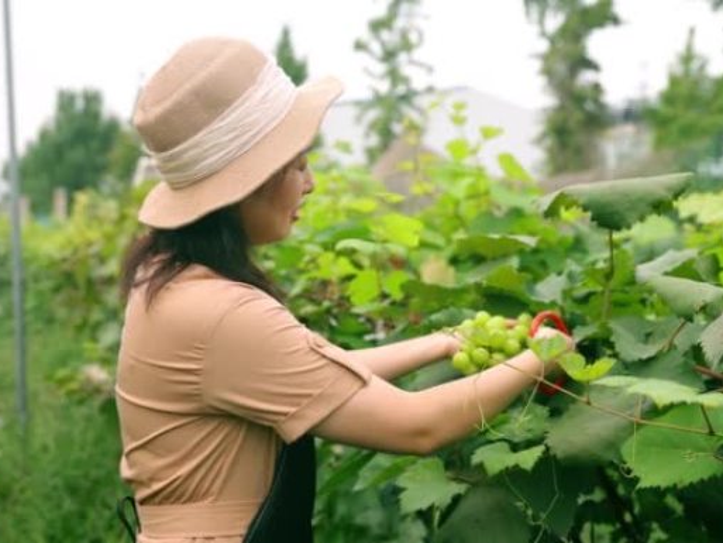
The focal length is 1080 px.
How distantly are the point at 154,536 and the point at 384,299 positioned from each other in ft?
3.28

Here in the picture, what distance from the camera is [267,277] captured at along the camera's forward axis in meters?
1.90

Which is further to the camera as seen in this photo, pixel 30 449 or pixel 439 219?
pixel 30 449

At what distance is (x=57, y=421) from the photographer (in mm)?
6279

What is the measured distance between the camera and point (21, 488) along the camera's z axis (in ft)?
16.8

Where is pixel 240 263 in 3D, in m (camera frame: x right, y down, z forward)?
(-0.20, -0.01, 1.77)

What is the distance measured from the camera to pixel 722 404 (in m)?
1.22

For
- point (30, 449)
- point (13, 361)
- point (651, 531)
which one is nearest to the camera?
point (651, 531)

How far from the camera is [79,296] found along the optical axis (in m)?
6.67

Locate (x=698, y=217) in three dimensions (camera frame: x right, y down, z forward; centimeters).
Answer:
(90, -14, 290)

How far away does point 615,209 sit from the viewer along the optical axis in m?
1.55

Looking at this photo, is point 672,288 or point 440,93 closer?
point 672,288

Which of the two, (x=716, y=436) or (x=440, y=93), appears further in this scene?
(x=440, y=93)

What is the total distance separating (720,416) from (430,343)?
24.0 inches

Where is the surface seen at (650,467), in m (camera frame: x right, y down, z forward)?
(0.37, 0.25, 1.38)

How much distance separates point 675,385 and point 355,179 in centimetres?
235

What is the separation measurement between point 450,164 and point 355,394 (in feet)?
5.13

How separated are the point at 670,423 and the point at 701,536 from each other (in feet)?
1.39

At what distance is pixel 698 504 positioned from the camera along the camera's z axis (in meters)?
1.66

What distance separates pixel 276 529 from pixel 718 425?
71 cm

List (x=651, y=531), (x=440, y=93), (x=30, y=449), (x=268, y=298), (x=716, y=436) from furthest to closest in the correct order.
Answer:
(x=30, y=449), (x=440, y=93), (x=651, y=531), (x=268, y=298), (x=716, y=436)

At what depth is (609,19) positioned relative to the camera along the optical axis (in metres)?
35.1

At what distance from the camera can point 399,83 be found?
1568 inches
